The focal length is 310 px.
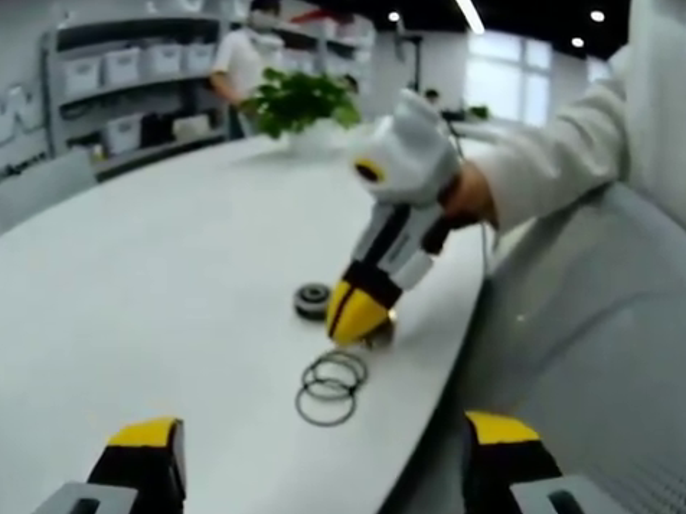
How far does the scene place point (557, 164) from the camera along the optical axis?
0.246 m

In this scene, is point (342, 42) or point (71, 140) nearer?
point (71, 140)

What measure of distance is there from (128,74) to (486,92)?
479.2cm

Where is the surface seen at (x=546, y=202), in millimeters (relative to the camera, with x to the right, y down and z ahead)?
(207, -58, 258)

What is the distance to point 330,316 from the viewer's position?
0.838 feet

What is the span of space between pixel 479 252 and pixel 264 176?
0.542 meters

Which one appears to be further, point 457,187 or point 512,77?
point 512,77

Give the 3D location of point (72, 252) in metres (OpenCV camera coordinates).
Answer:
(-0.489, -0.019, 0.398)

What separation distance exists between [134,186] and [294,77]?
1.915ft

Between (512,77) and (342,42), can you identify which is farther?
(512,77)

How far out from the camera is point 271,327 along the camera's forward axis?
28.0 centimetres

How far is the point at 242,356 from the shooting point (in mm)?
246

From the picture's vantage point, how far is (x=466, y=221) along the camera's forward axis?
263mm

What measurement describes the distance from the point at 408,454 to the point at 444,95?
541.0 centimetres

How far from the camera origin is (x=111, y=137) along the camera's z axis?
5.471 ft

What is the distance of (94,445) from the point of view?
0.467ft

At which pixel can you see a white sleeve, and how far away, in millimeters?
(564, 157), 243 millimeters

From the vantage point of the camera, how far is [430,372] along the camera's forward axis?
24.0 cm
